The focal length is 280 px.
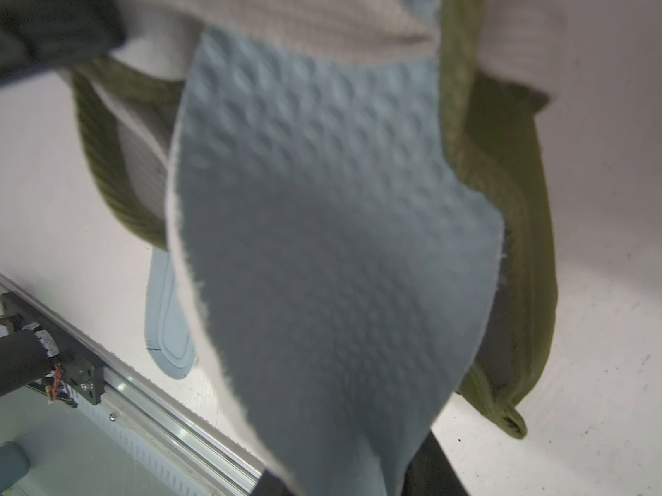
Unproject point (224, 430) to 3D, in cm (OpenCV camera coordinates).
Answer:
(-10.5, 16.8, 27.0)

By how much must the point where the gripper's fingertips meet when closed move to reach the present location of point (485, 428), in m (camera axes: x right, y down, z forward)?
(0.092, 0.052, 0.078)

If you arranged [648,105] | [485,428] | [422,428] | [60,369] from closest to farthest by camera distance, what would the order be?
[422,428], [648,105], [485,428], [60,369]

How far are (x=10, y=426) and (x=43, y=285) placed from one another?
1.286ft

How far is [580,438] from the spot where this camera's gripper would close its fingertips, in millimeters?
154

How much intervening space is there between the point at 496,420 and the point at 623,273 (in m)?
0.100

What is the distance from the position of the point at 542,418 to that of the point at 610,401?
0.033 meters

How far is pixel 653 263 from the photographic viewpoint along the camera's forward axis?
0.127 metres

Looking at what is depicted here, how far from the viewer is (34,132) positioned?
286 mm

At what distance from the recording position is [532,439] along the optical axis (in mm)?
163

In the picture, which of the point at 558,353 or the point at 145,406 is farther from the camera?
the point at 145,406

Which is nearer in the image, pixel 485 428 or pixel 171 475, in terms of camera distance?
pixel 485 428

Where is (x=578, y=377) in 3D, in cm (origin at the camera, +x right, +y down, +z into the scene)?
(13.2, 6.5, 14.7)

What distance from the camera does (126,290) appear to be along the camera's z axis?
0.932 feet

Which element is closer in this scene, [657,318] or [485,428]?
[657,318]

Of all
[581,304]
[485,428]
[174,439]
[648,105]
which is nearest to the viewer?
[648,105]

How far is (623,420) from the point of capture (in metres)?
0.144

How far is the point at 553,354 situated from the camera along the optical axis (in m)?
0.149

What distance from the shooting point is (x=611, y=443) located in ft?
0.485

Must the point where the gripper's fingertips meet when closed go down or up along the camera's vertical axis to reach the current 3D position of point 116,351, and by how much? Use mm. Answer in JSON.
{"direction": "down", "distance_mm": 59}

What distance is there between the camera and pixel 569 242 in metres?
0.136

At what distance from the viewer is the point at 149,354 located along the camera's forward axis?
294 millimetres

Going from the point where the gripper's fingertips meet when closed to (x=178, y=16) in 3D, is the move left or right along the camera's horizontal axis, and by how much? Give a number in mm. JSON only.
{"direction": "left", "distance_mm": 31}

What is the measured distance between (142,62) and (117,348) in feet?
1.200

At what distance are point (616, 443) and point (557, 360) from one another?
0.052m

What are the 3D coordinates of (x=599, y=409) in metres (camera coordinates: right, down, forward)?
(0.143, 0.081, 0.146)

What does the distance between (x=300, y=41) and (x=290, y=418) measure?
66 mm
